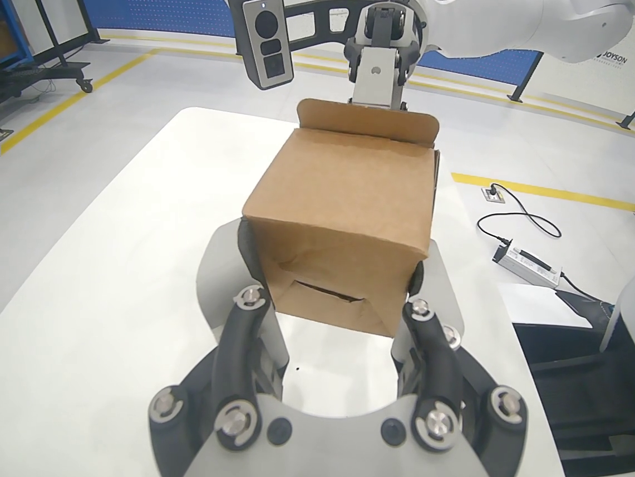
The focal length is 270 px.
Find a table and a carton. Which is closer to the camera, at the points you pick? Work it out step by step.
Table: at (111, 279), depth ≈ 29.8 cm
Carton: at (344, 190), depth ≈ 11.7 cm
Comparison: 11.7 < 29.8
Closer: carton
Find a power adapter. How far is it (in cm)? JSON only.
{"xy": [528, 262], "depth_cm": 116.4}
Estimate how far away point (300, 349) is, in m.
0.285
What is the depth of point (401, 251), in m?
0.104
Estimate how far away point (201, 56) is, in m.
2.441
